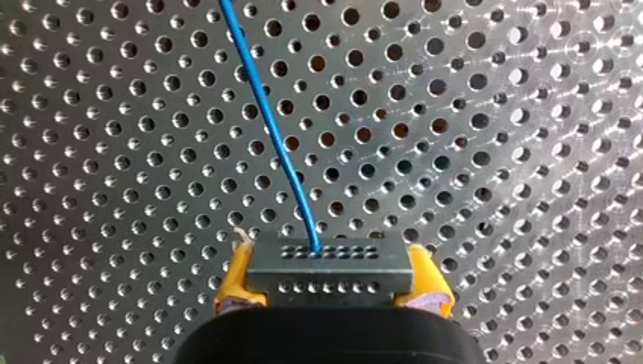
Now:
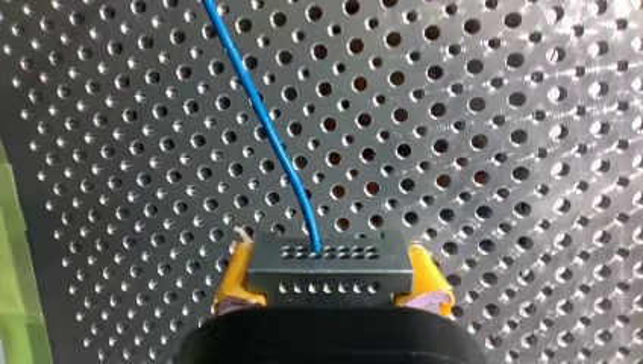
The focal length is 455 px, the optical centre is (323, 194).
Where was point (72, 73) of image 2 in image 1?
out of view
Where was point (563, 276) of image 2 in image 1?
[558, 258]
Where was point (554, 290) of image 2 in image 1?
[549, 272]
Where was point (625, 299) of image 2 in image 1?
[620, 281]
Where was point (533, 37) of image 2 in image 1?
out of view
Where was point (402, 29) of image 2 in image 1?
out of view
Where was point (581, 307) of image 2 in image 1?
[576, 289]
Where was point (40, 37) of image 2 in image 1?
out of view
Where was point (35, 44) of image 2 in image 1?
out of view
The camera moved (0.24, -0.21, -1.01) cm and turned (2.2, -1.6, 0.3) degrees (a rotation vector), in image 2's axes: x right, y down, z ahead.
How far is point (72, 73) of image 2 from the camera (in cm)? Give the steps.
In image 1: out of view, so can't triangulate
Depth by eye ≈ 27.9 cm
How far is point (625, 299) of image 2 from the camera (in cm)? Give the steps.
In image 1: (620, 281)
Lens distortion: small
Without the rotation = (620, 281) rotated by (-2.2, 1.6, -0.3) degrees = (642, 299)
Shift in x = 642 - 625 = 17 px
Pixels from centre = 642 - 323 = 319 px
Depth = (focal length * move right - pixels from centre * move ahead) / shift = (455 * 0.24 - 319 * (-1.01)) / 17 = (109.2 - (-322.19)) / 17 = 431.39 / 17 = 25.4 cm
